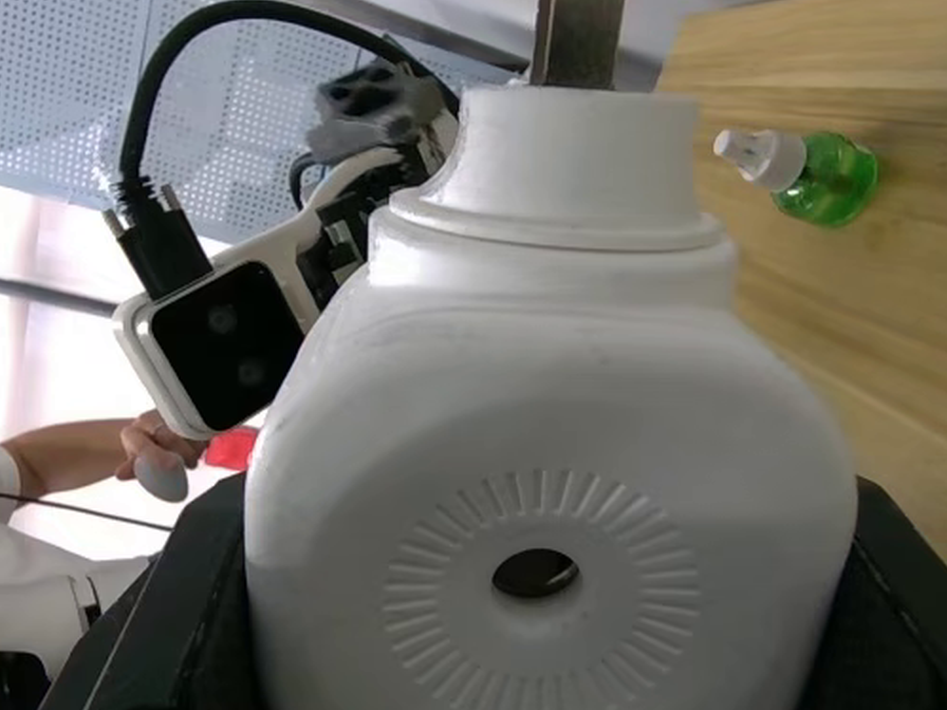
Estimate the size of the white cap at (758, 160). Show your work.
Actual size ≈ 3.8 cm
Edge pixels: (725, 159), (802, 162)
Apparent size = √((802 - 725)² + (162 - 159)²) = 77 px
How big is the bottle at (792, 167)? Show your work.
Actual size ≈ 8.5 cm
Edge pixels: (715, 142), (872, 194)
Apparent size = √((872 - 715)² + (194 - 142)²) = 165 px
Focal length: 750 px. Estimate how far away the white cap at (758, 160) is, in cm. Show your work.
Depth = focal length × actual size / apparent size = 750 × 3.8 / 77 = 37.0 cm
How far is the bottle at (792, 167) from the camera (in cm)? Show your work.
Depth = focal length × actual size / apparent size = 750 × 8.5 / 165 = 38.6 cm
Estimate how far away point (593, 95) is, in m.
0.06
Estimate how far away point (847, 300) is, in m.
0.38
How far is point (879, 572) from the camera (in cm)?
6.7
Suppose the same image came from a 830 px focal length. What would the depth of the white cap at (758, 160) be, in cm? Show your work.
Depth = focal length × actual size / apparent size = 830 × 3.8 / 77 = 41.0 cm
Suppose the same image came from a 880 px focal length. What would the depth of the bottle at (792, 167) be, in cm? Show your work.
Depth = focal length × actual size / apparent size = 880 × 8.5 / 165 = 45.3 cm
